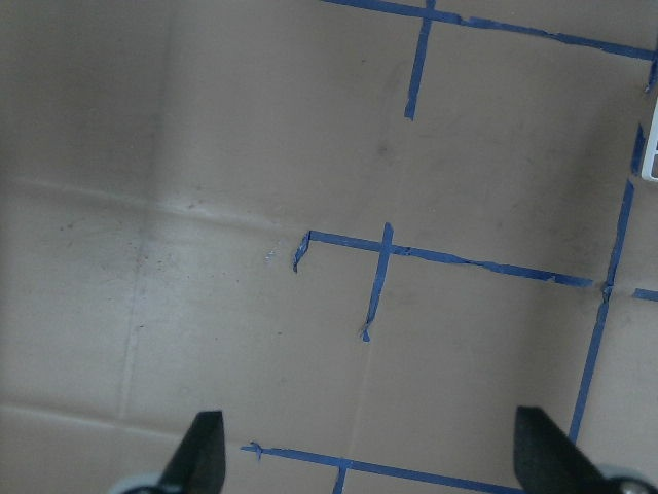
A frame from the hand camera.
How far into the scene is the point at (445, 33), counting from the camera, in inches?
18.9 inches
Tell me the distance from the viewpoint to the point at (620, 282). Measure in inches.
19.8 inches
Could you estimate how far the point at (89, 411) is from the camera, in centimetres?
52.2 centimetres
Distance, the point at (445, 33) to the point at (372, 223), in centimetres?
20.4 centimetres
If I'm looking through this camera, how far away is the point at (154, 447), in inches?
20.7 inches
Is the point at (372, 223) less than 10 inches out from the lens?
no
